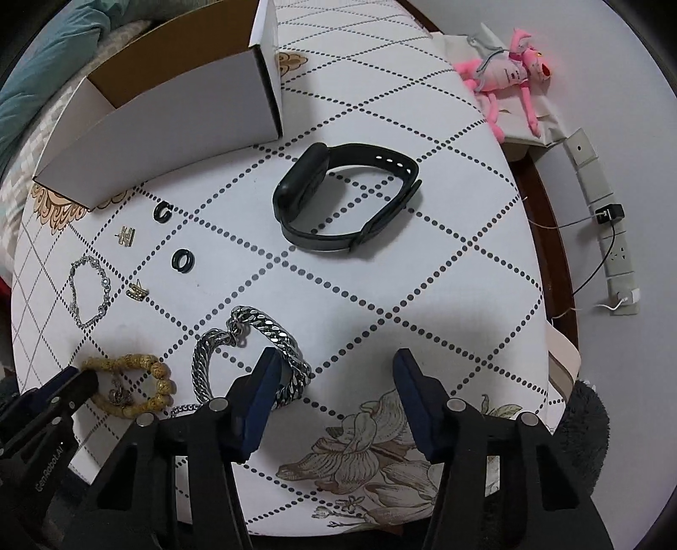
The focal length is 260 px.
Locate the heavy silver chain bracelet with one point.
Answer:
(254, 322)

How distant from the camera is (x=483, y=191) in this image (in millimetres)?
137

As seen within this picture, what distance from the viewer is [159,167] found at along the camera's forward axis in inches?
5.17

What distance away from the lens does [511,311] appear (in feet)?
0.420

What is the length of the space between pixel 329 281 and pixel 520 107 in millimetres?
737

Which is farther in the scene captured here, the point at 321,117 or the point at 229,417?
the point at 321,117

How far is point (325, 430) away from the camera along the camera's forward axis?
12.2cm

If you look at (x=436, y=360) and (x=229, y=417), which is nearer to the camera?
(x=229, y=417)

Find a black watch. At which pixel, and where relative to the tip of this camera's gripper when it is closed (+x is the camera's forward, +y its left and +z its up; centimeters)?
(346, 198), offset (0.8, -0.4, 8.5)

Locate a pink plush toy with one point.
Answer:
(507,72)

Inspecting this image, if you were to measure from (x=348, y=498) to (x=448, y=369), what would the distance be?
0.315 ft

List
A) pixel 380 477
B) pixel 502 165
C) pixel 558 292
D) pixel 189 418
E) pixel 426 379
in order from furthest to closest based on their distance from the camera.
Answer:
pixel 558 292, pixel 502 165, pixel 380 477, pixel 426 379, pixel 189 418

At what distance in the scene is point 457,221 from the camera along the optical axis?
13.5cm

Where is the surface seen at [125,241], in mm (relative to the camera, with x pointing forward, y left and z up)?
(134, 145, 31)

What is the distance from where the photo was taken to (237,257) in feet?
0.436

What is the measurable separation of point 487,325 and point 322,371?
9.4 centimetres

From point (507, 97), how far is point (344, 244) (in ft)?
2.379

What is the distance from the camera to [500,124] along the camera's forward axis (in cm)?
42.5

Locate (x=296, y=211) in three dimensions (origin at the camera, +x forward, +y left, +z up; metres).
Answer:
(0.122, 0.020, 0.037)

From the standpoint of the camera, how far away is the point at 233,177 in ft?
0.456

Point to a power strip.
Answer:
[605, 220]
